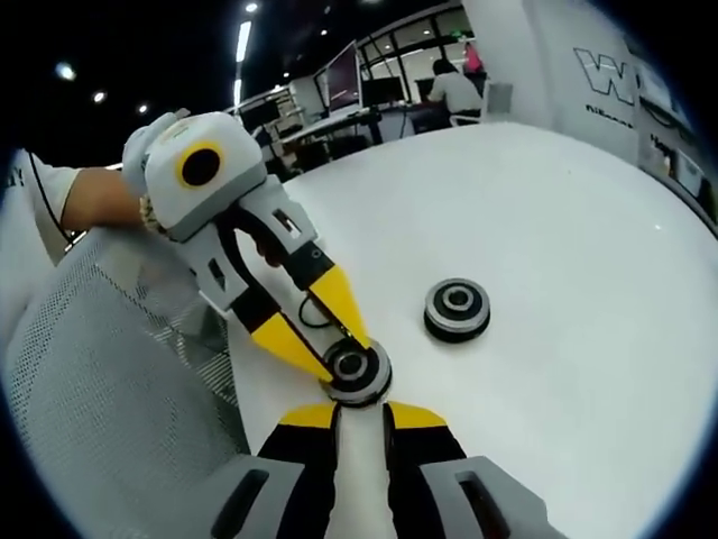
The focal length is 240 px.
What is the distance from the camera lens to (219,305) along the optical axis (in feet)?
0.382

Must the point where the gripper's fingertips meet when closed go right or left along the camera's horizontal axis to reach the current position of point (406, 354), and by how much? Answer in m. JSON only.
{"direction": "right", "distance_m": 0.024}

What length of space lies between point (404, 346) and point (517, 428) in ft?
0.293

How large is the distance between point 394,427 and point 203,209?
0.144 metres

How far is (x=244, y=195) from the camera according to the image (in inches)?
5.03

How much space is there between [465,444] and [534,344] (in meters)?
0.077

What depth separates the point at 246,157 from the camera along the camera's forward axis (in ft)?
0.342

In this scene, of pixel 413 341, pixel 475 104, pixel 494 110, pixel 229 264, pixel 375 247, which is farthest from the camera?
pixel 475 104

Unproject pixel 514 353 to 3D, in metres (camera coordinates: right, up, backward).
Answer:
(0.095, -0.042, -0.121)

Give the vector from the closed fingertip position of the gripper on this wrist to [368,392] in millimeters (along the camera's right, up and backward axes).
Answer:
(-1, 6, 11)

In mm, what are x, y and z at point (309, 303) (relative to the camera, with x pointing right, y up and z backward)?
(-45, -16, -198)

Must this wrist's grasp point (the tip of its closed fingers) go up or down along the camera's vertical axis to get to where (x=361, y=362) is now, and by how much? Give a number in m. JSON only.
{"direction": "up", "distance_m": 0.020}

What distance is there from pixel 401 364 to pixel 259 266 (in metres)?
0.206

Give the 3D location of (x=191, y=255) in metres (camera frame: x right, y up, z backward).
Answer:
(-0.105, 0.018, -0.118)

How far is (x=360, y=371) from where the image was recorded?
121 millimetres

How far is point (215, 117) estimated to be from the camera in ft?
0.272

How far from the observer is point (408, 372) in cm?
13.4

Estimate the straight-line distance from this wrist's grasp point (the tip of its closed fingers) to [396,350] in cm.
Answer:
3.4

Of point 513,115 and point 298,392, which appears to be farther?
point 513,115

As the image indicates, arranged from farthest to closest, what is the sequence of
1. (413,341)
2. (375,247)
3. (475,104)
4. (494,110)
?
(475,104), (494,110), (375,247), (413,341)

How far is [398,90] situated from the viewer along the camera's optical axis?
6.818 ft

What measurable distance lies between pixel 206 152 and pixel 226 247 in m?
0.062

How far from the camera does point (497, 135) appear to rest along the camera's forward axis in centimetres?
51.9

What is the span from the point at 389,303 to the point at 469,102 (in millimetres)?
2067

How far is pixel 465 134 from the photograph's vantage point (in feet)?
1.826

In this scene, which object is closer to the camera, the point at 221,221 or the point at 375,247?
the point at 221,221

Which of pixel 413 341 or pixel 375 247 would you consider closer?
pixel 413 341
